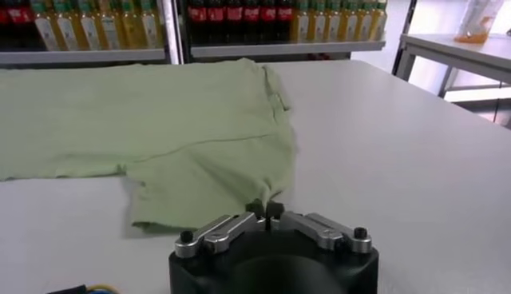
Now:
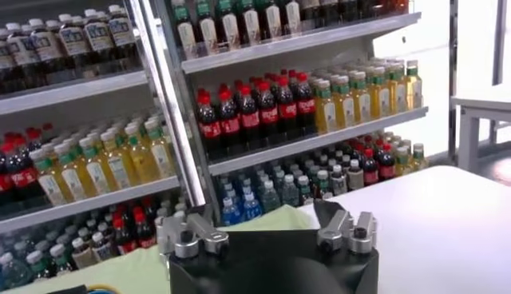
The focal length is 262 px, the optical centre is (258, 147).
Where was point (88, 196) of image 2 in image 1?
[80, 49]
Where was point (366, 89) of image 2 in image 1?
[339, 12]
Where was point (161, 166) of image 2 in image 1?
[149, 37]
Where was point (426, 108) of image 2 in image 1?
[384, 43]
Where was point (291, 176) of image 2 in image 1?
hidden
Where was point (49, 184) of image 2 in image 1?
[45, 28]
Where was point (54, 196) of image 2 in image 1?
[49, 41]
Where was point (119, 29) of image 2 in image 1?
out of view
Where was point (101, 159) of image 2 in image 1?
[95, 17]
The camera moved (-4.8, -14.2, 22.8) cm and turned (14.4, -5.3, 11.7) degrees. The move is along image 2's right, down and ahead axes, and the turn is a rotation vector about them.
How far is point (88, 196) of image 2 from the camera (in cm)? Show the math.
Match in image 1: (80, 49)
Lens distortion: small
With the camera's turn undone = (80, 49) rotated by (-14.4, 5.3, -11.7) degrees = (112, 153)
Parallax in y = 153 − 196 = -43 px
Pixels from centre = 153 − 147 = 6 px
Depth = (focal length × move down − pixels from centre × move ahead) / parallax = (262 × (-14.2) − 6 × 22.8) / (-43) = (-3720.4 − 136.8) / (-43) = -3857.2 / (-43) = 89.7 cm
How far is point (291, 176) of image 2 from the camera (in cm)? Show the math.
Match in image 1: hidden, so can't triangulate
Estimated depth ≈ 100.3 cm
